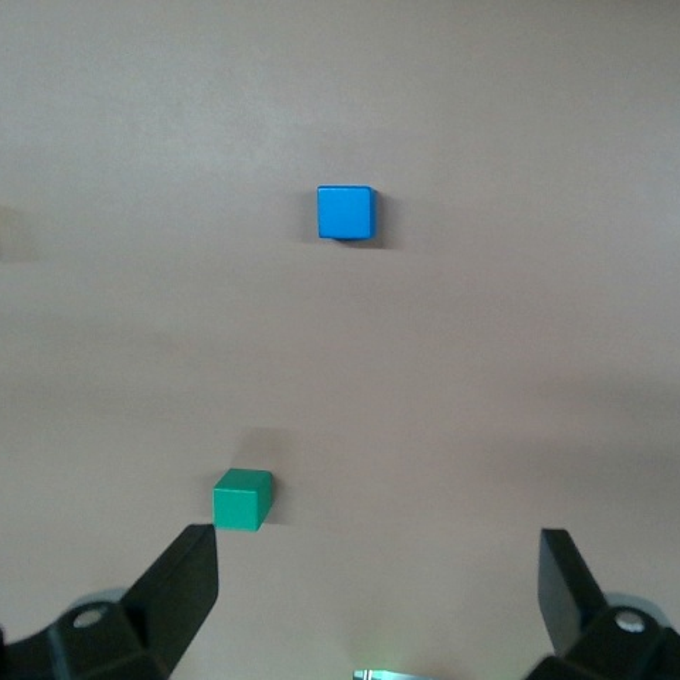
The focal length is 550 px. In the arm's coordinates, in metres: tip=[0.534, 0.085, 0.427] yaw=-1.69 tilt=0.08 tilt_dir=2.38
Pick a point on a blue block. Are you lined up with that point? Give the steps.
Blue block: at (346, 206)
Where the gripper would land: (424, 326)
Gap right in the picture ≈ -0.071 m
Gap up in the picture ≈ 0.123 m
Picture right, in the arm's axes = (cos(yaw), sin(yaw)) = (cos(-1.69), sin(-1.69)) = (-0.119, -0.993)
Picture up, in the arm's axes = (-sin(yaw), cos(yaw)) = (0.993, -0.119)
Move = gap right · picture right + gap up · picture up = -0.071 · (-0.119, -0.993) + 0.123 · (0.993, -0.119) = (0.131, 0.056) m
Target = tip + move = (0.534, 0.085) + (0.131, 0.056) = (0.665, 0.141) m
Distance to move = √(0.131² + 0.056²) = 0.142 m
Lined up (within 0.02 m)? 0.142 ≥ 0.02, so no
